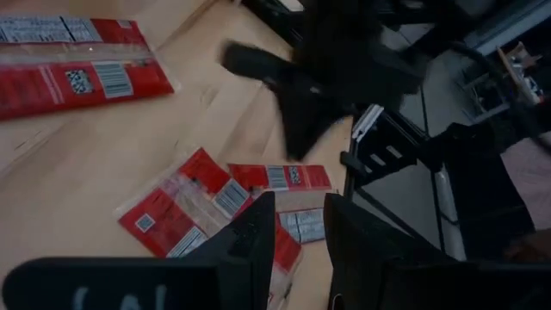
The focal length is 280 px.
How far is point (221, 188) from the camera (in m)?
0.297
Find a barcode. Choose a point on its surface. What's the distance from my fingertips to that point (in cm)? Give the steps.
Where the fingertips would meet: pixel (303, 206), depth ≈ 11.0 cm
Barcode: pixel (109, 70), depth ≈ 28.8 cm
Ahead = object depth - fingertip depth = 28.8 - 11.0 = 17.8 cm
Right of the fingertips ≈ -18.5 cm
Down from the fingertips ≈ -11.0 cm
Distance = sqrt(ahead^2 + right^2 + down^2) = sqrt(17.8^2 + (-18.5)^2 + (-11.0)^2) = 27.9 cm
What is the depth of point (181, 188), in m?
0.281
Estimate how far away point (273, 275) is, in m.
0.310
